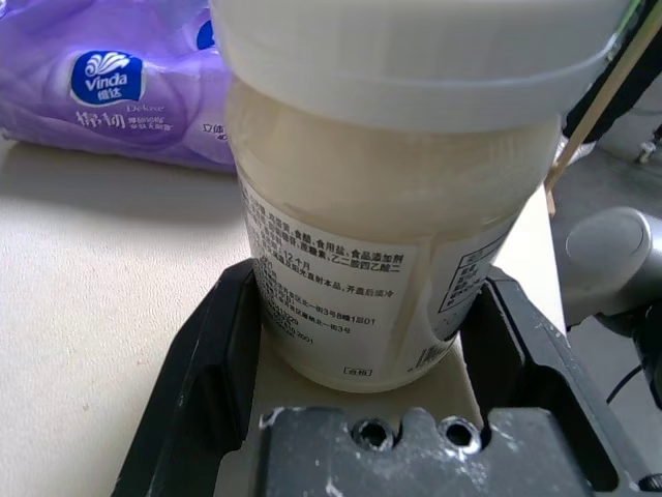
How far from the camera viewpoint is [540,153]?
0.198 feet

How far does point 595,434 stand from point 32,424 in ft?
0.369

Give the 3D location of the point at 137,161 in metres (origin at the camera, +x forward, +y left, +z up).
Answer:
(0.153, 0.073, 0.034)

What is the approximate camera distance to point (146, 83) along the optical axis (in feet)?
0.425

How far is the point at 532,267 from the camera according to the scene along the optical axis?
131mm

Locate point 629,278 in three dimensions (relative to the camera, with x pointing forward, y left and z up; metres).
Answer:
(0.267, -0.197, -0.019)

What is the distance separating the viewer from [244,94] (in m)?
0.062

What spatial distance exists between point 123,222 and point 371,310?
10.1cm

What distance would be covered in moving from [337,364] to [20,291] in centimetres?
9.5

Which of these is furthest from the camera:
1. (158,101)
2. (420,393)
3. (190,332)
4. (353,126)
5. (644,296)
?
(644,296)

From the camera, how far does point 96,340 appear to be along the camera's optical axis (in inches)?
4.19

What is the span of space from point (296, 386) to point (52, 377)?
60mm

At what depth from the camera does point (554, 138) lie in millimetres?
62

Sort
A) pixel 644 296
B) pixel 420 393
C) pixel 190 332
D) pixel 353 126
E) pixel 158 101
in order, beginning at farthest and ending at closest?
pixel 644 296 > pixel 158 101 > pixel 420 393 > pixel 190 332 > pixel 353 126

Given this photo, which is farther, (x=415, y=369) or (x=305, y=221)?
(x=415, y=369)

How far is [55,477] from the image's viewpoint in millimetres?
85

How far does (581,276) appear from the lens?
285 millimetres

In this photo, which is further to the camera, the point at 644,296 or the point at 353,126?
the point at 644,296

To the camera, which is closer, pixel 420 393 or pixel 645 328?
pixel 420 393

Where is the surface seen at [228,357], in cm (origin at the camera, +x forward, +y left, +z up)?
(6.9, 1.7, -1.8)

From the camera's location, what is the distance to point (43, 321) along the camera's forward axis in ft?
0.358

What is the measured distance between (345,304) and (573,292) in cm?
27.7

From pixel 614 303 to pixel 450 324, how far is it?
263 millimetres
